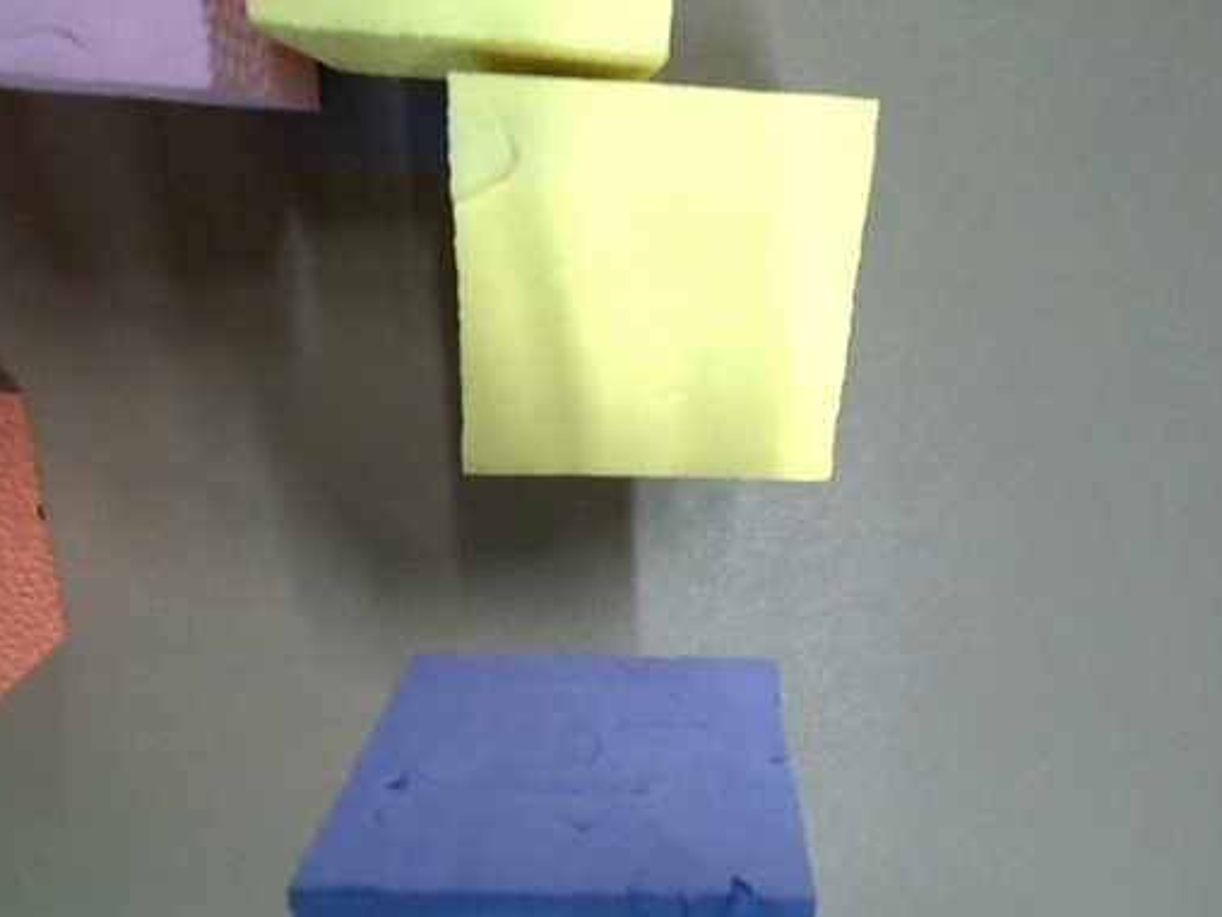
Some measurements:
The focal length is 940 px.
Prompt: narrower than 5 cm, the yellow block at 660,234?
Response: no

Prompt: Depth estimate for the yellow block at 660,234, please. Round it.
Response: 14 cm

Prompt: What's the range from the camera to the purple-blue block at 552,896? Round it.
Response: 10 cm

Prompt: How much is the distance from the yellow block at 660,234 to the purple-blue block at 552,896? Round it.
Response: 10 cm

